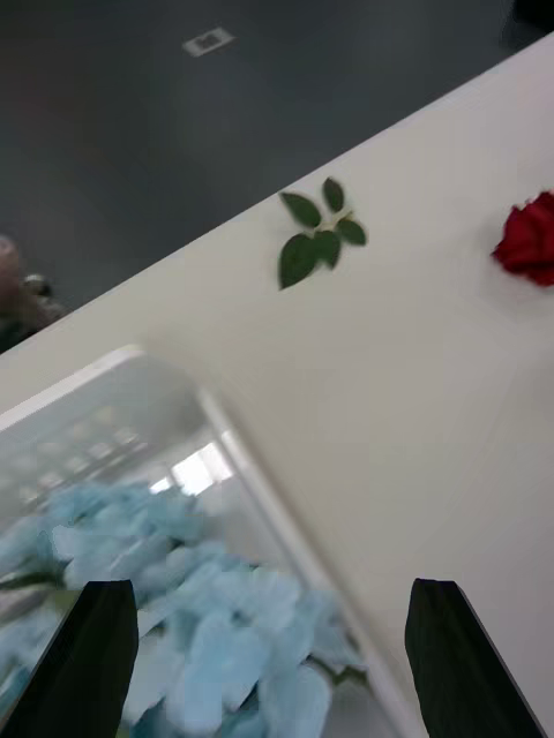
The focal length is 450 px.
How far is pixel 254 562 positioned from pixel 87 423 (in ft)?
0.61

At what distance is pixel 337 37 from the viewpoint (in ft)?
7.37

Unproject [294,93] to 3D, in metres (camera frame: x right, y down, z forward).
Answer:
(0.095, -1.278, 2.079)

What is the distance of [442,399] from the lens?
0.44m

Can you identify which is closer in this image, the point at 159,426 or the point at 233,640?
the point at 233,640

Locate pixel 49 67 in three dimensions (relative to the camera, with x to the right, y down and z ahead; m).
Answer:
(-1.195, -1.605, 2.373)

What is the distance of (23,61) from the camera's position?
2421 mm

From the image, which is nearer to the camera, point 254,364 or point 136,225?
point 254,364

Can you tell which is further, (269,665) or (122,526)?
(122,526)

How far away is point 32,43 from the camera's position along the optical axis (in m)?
2.50

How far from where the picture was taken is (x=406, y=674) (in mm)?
343

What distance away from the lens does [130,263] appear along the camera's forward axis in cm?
171.9

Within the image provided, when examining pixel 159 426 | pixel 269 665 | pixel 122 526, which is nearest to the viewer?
pixel 269 665

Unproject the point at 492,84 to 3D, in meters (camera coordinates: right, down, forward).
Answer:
(0.321, -0.420, 0.660)

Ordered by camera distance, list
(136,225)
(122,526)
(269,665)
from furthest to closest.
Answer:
1. (136,225)
2. (122,526)
3. (269,665)

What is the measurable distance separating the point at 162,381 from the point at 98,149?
2024mm

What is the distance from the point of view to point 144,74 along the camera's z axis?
224.7cm

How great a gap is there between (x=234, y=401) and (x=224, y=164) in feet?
5.64

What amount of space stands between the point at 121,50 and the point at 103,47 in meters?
0.12

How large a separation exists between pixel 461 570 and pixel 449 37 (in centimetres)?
260.2

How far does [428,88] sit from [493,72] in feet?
5.26

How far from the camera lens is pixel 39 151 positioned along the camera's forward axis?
2.06 metres

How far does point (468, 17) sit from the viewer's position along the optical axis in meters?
2.21
